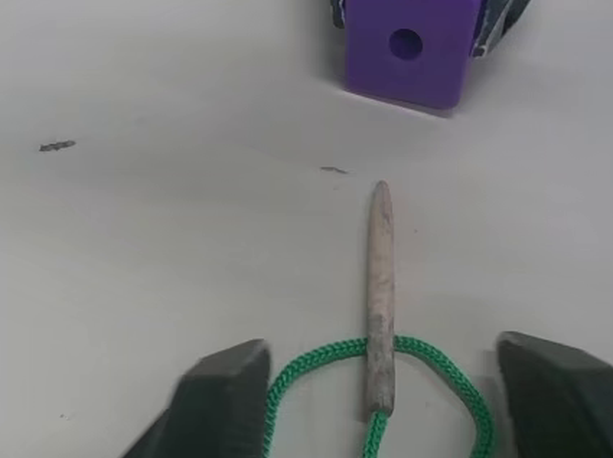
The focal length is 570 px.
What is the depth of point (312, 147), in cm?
13.2
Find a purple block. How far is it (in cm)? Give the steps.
Pixel: (411, 9)
Opposite edges: (345, 10), (473, 36)
Apparent span = √((473 - 345)² + (36 - 10)²) = 131 px
Actual span ≈ 2.8 cm
Depth = focal length × actual span / apparent span = 570 × 2.8 / 131 = 12.2 cm
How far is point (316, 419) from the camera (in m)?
0.10
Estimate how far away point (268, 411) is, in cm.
9.7
